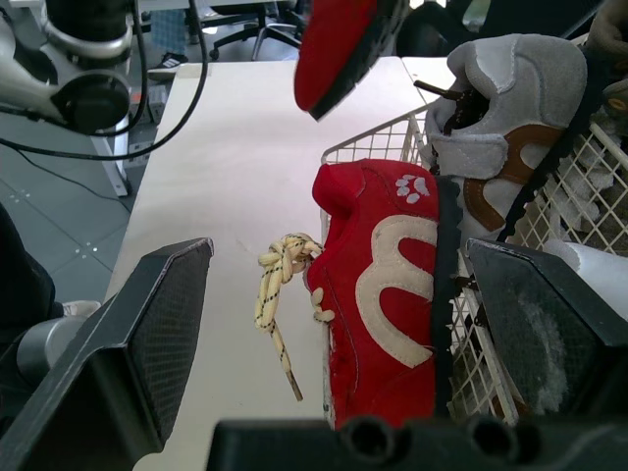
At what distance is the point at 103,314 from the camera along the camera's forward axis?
6.3 cm

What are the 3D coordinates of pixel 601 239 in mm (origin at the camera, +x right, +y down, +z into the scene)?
(156, 3, 202)

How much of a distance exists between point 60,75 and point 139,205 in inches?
5.67

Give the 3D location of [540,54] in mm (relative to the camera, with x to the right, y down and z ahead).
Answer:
(104, -81, 171)

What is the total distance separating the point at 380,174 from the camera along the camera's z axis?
180mm

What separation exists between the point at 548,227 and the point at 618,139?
73 millimetres

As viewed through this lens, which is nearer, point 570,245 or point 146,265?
point 146,265

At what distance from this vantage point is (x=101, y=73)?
12.59 inches

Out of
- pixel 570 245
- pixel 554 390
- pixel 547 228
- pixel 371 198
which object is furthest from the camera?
pixel 547 228

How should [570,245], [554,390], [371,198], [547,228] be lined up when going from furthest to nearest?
[547,228], [371,198], [570,245], [554,390]

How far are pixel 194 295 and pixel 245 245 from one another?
288 mm

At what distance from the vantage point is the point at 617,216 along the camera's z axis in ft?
0.633

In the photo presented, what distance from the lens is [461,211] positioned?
0.587 feet

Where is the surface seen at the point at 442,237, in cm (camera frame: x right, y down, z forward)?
(5.9, 0.2, 17.2)

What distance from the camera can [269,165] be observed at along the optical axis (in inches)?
17.89

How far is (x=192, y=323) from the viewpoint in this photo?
0.085 m

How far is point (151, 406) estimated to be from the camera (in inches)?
2.57

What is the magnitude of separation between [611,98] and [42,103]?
39.5 cm

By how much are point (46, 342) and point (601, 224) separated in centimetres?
42.3

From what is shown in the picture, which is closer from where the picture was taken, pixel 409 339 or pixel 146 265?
pixel 146 265

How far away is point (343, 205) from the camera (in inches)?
7.29

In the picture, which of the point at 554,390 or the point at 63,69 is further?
the point at 63,69

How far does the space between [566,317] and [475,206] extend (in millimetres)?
146
